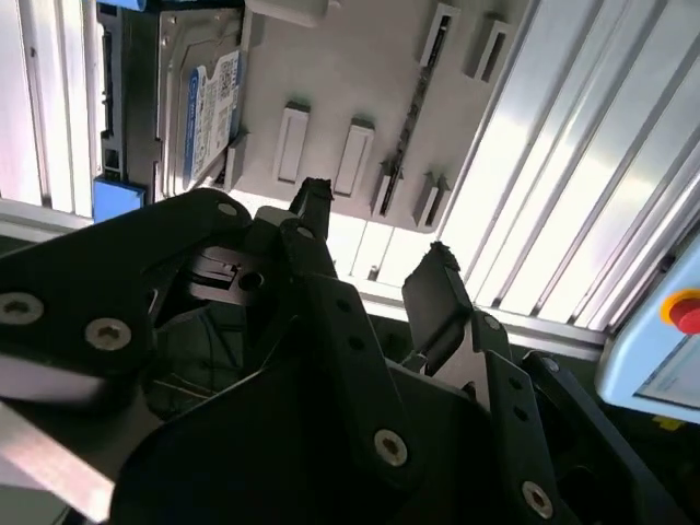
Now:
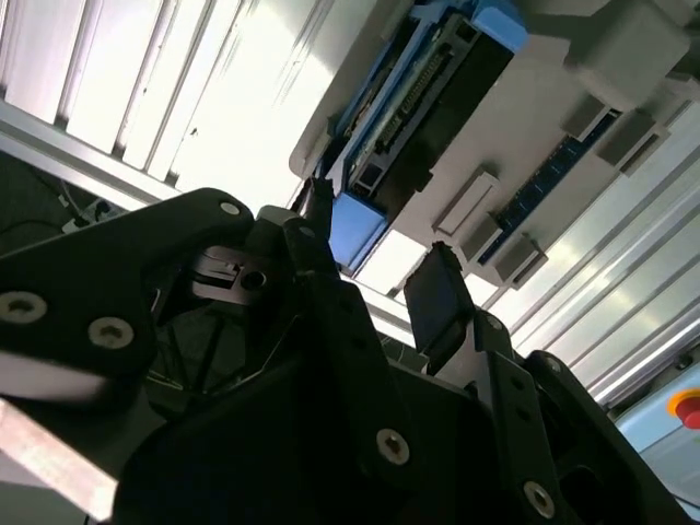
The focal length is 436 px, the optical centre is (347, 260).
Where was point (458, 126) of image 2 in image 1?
[152, 93]
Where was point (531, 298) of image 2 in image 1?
[469, 236]
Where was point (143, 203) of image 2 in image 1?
hidden
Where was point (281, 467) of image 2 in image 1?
on the gripper
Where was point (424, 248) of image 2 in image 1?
[339, 215]
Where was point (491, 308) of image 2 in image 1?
hidden
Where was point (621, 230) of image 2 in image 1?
[534, 141]
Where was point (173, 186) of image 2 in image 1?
hidden
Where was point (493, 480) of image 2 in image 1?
on the gripper
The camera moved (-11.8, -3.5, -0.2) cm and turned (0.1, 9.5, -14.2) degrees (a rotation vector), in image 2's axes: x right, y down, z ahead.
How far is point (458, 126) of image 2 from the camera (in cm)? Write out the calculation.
Same point in image 1: (152, 93)
Lens distortion: small
Without the rotation = (152, 93) rotated by (-0.1, -9.5, 14.2) degrees = (112, 24)
Shift in x = 112 - 458 = -346 px
Pixels from centre = 112 - 347 = -235 px
Depth = (focal length * move right - pixels from centre * move ahead) / shift = (436 * (-11.8) - (-235) * (-0.2)) / (-346) = (-5144.8 - 47) / (-346) = -5191.8 / (-346) = 15.0 cm
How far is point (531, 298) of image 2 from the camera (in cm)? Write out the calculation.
Same point in image 1: (469, 236)
Lens distortion: small
Without the rotation = (469, 236) rotated by (-0.1, -9.5, 14.2) degrees = (397, 258)
Shift in x = 397 - 531 = -134 px
Pixels from centre = 397 - 347 = 50 px
Depth = (focal length * move right - pixels from centre * move ahead) / shift = (436 * (-11.8) - 50 * (-0.2)) / (-134) = (-5144.8 - (-10)) / (-134) = -5134.8 / (-134) = 38.3 cm
